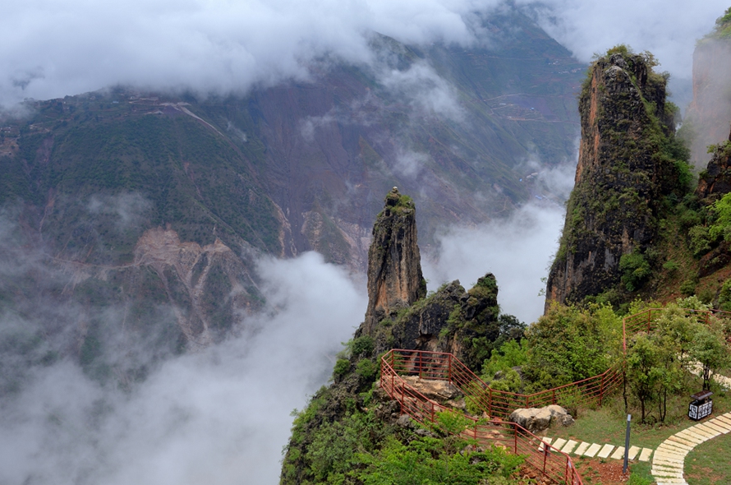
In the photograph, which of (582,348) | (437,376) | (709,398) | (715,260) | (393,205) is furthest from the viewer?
(393,205)

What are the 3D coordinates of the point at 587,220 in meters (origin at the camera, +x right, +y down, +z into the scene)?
(18.28, -1.78, 51.44)

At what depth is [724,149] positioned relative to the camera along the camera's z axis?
145 ft

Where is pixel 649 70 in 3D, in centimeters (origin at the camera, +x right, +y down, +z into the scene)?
(2376, -1439, 5264)

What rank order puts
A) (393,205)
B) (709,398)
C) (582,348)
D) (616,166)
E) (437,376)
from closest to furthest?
(709,398)
(582,348)
(437,376)
(616,166)
(393,205)

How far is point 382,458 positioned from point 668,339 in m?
10.7

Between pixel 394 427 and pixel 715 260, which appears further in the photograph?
pixel 715 260

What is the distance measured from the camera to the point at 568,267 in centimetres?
5245

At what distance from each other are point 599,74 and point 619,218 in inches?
485

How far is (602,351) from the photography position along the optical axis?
26543mm

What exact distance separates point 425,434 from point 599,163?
37.2m

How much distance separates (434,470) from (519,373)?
35.0 ft

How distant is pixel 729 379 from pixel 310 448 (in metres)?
22.5

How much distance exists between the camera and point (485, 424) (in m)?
21.3

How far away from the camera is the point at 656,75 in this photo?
53.1 meters

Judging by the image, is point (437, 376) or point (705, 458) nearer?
point (705, 458)

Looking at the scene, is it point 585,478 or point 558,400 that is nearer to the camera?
point 585,478

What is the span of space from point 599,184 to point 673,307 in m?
27.7

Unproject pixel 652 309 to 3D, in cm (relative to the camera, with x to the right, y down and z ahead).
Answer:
(1343, 314, 2925)

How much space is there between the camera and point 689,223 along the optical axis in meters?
46.4

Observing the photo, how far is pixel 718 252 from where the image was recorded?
41.9 metres

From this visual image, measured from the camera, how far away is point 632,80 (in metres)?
50.4

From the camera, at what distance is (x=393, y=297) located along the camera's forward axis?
64.3 metres
